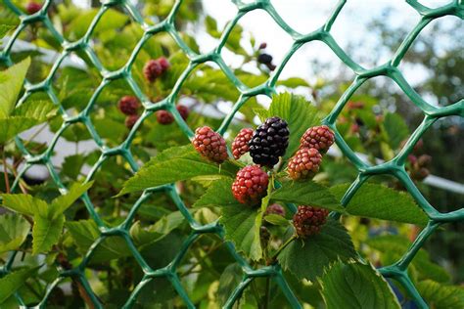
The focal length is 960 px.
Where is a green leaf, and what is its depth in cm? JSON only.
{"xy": [175, 170], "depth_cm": 49.2}
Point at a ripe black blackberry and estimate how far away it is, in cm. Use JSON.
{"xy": [269, 142], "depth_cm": 45.9}
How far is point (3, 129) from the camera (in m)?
0.601
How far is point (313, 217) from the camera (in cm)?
47.8
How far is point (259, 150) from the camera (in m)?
0.463
